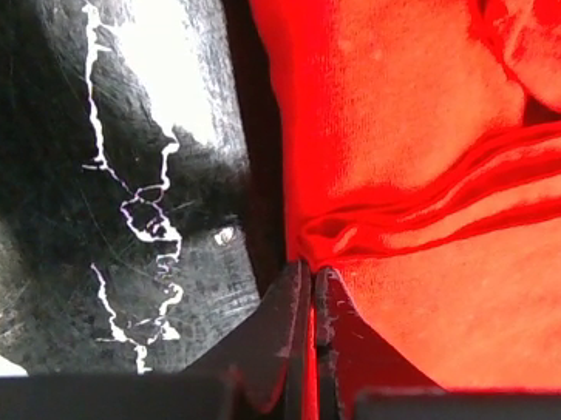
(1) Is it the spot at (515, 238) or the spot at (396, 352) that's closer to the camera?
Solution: the spot at (396, 352)
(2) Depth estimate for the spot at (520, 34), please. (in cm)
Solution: about 15.7 cm
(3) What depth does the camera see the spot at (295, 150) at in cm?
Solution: about 14.3 cm
